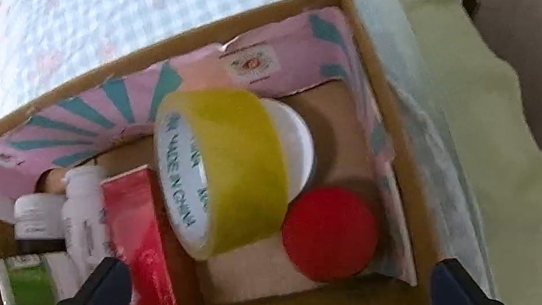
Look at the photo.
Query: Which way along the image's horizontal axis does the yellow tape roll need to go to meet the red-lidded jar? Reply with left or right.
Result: right
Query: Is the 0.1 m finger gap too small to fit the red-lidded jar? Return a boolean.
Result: false
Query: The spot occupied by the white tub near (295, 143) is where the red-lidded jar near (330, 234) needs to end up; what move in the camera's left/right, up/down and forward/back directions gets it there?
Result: left 0.019 m, up 0.048 m, forward 0.002 m
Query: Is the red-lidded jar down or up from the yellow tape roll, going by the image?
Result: down
